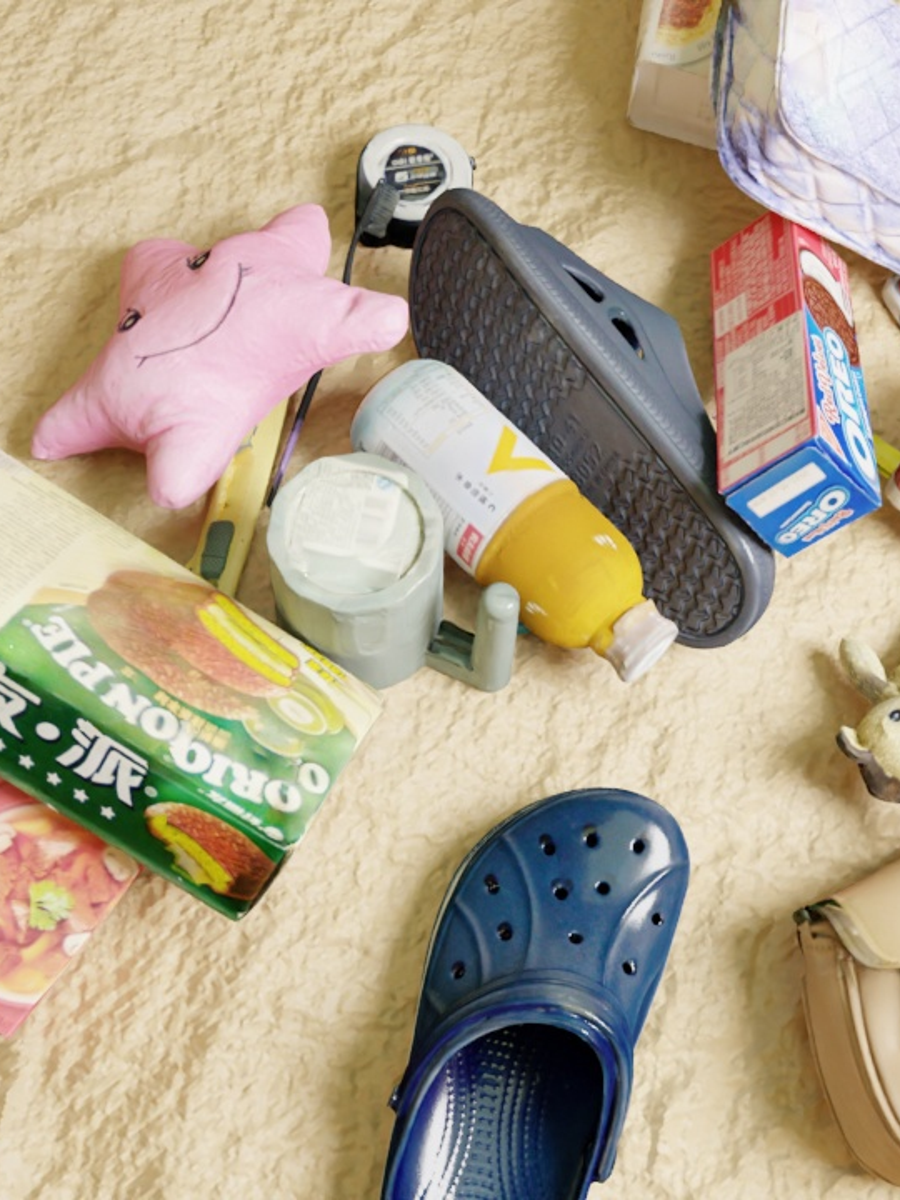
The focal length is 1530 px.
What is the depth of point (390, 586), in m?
0.676
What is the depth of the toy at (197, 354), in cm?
77.0
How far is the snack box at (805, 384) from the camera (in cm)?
75.9
